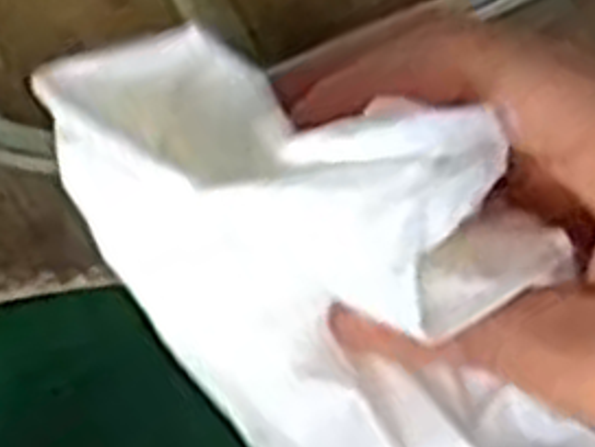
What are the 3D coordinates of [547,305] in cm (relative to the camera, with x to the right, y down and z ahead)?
(4.2, 1.4, 26.3)

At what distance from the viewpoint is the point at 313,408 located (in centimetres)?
27.5

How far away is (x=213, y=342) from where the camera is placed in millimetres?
274

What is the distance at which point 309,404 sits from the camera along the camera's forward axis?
0.900 ft

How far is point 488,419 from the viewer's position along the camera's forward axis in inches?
11.09

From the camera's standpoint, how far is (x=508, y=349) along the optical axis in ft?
0.87

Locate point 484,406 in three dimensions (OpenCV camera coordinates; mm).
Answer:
(34, 33, 282)

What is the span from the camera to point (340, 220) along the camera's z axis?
9.59 inches

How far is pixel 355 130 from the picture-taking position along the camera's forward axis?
0.24 meters

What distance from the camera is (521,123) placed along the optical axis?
25.5cm

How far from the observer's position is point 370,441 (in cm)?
27.4

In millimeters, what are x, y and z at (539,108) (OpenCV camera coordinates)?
(39, -18, 253)
